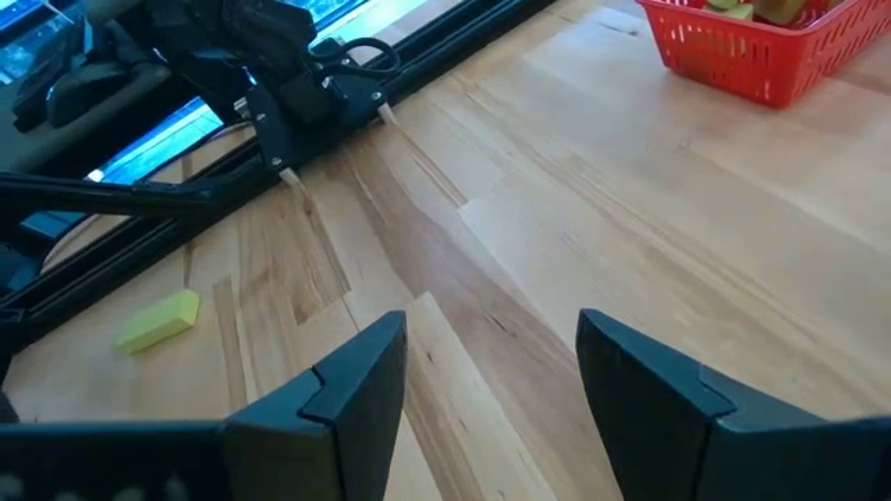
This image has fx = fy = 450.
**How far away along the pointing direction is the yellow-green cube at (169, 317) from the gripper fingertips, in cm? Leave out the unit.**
20.0

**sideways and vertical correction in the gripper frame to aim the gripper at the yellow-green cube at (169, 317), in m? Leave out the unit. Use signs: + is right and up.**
(-0.225, -0.108)

